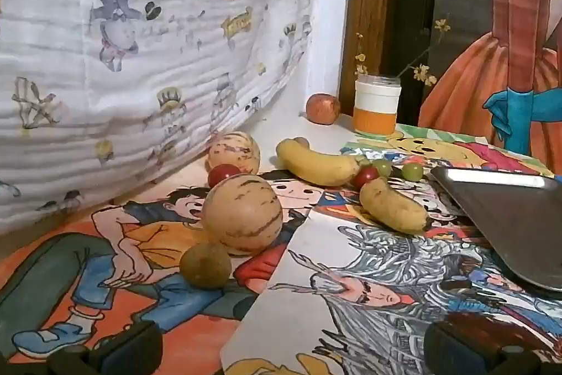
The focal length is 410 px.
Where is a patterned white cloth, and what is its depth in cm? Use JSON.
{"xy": [63, 15], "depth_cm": 18.5}
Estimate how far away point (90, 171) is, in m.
0.244
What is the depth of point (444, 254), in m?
0.304
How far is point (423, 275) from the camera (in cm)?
26.9
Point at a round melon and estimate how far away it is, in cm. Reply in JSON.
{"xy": [241, 214], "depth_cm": 24.6}
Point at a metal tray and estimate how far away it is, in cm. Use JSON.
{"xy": [551, 237], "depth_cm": 35.2}
